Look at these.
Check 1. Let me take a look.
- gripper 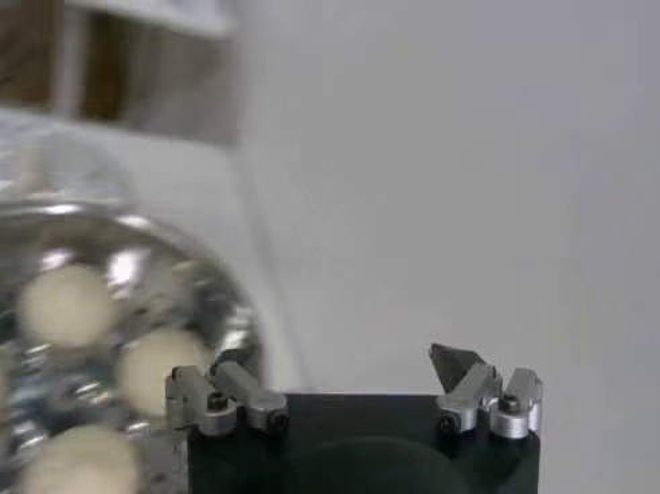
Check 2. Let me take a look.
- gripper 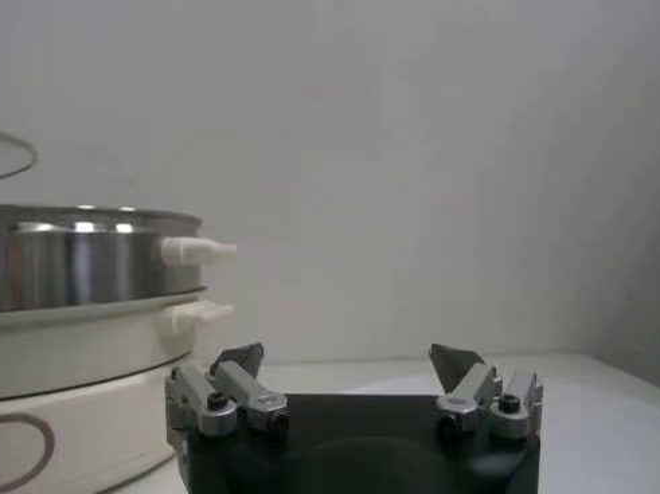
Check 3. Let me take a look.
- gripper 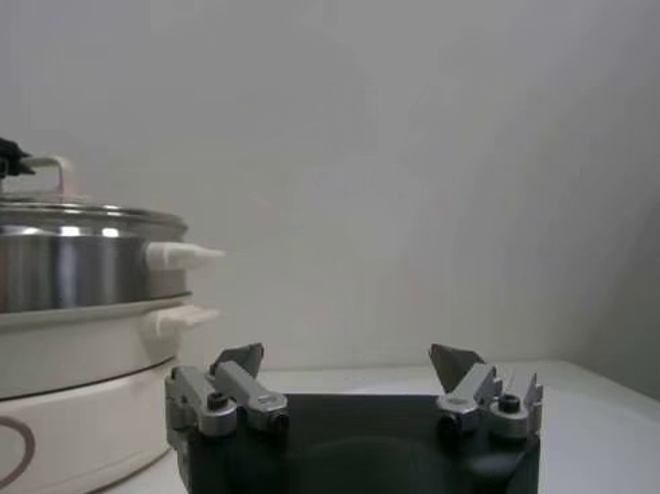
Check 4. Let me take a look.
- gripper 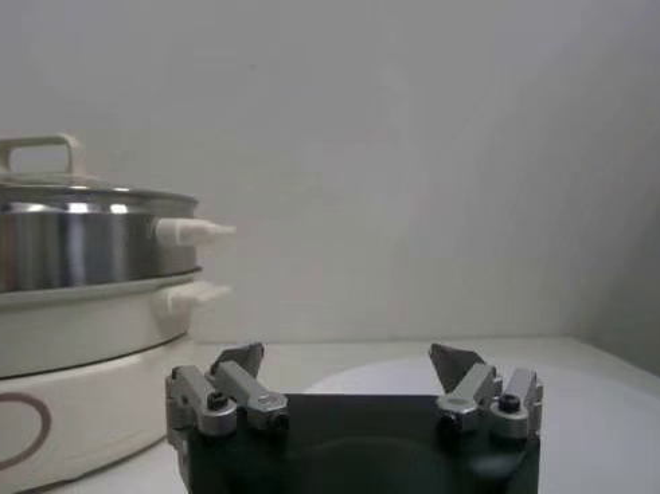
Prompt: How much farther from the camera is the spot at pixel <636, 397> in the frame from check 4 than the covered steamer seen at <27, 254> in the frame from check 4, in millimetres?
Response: Approximately 138 mm.

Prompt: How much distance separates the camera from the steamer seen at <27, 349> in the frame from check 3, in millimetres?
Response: The camera is 295 mm from the steamer seen at <27, 349> in the frame from check 3.

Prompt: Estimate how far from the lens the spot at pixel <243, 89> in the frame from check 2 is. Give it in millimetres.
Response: 745 mm or so.

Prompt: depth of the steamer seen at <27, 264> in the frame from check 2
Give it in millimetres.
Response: Roughly 294 mm.

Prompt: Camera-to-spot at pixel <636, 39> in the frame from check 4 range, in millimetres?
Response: The camera is 714 mm from the spot at pixel <636, 39> in the frame from check 4.

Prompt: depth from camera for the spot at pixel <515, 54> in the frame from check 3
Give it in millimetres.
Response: The camera is 747 mm from the spot at pixel <515, 54> in the frame from check 3.

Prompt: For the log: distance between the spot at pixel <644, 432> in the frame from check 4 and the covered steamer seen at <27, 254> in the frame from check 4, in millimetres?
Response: Estimated: 495 mm.

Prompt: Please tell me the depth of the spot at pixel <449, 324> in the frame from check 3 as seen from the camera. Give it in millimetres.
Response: Its depth is about 741 mm.

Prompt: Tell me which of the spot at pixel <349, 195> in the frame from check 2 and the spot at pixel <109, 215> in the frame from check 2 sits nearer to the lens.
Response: The spot at pixel <109, 215> in the frame from check 2 sits closer.

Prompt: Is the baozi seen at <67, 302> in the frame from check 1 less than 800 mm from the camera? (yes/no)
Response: Yes

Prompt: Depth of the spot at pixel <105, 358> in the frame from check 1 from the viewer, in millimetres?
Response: The spot at pixel <105, 358> in the frame from check 1 sits about 393 mm away.

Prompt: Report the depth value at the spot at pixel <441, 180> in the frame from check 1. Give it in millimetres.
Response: 462 mm.

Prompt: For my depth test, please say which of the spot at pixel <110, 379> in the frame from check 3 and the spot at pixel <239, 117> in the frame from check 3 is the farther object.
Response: The spot at pixel <239, 117> in the frame from check 3 is further.

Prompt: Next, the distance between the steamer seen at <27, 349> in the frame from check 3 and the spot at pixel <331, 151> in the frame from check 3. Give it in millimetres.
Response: I get 551 mm.

